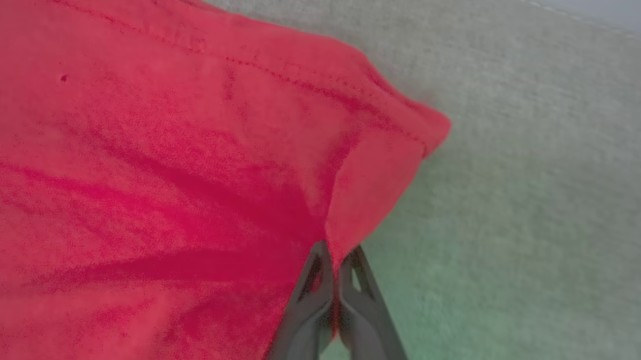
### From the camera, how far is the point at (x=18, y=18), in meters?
0.194 meters.

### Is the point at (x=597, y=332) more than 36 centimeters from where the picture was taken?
no

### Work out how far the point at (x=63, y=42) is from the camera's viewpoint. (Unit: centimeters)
Depth: 19.0 centimeters.

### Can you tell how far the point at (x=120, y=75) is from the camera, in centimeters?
The point at (x=120, y=75) sits about 18.7 centimeters away.

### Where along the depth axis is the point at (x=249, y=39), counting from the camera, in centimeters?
I'd estimate 18.1 centimeters.

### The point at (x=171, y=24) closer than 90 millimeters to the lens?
no

